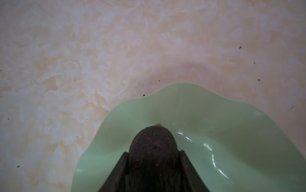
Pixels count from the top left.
I'd like the distance from the camera to the dark avocado at column 153, row 146.
About 7.8 cm.
How far is the dark avocado at column 153, row 146 away from the spot at column 180, row 44?
About 16.8 cm.
Give me the depth of the spot at column 278, row 23.
About 17.1 cm.
Less than 42 cm between the lens and the spot at column 66, row 25? (Y/N)
Y.
the camera and the spot at column 180, row 44 more than 12 cm apart? (Y/N)
Y.
Need the farther of the spot at column 210, row 10 and the spot at column 272, row 153 from the camera.
The spot at column 210, row 10.
